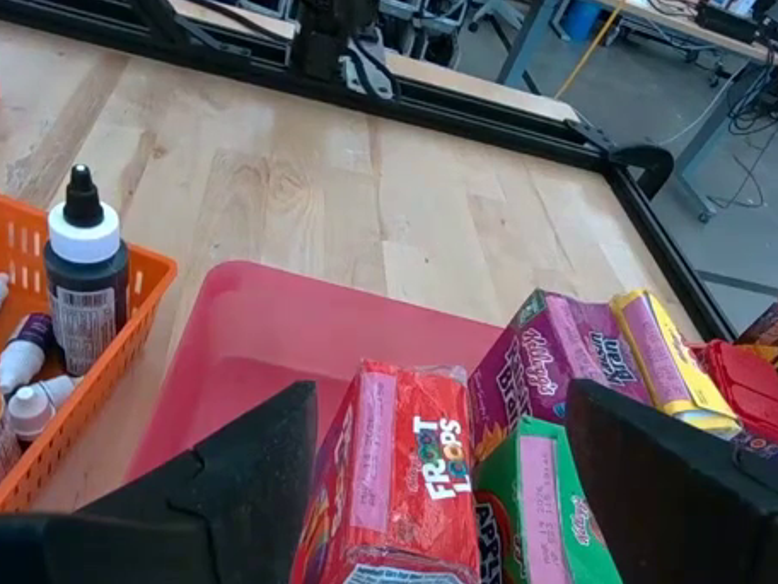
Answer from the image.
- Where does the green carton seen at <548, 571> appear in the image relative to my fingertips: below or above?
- below
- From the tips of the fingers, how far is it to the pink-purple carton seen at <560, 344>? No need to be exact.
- 6 inches
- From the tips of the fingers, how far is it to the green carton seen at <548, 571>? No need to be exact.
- 4 inches
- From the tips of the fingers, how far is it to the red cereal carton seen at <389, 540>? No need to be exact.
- 3 inches
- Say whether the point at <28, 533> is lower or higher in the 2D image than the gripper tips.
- lower
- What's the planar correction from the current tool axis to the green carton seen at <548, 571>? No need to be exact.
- 1 inch right / 3 inches down
